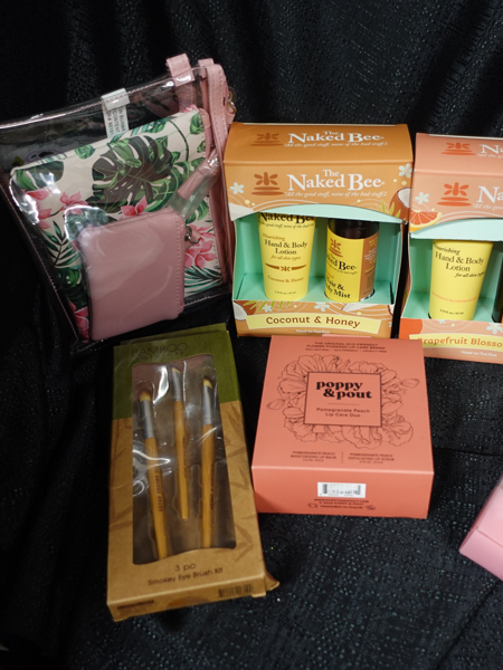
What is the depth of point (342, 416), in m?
0.43
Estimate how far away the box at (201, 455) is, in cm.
45.1
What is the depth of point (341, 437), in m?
0.43
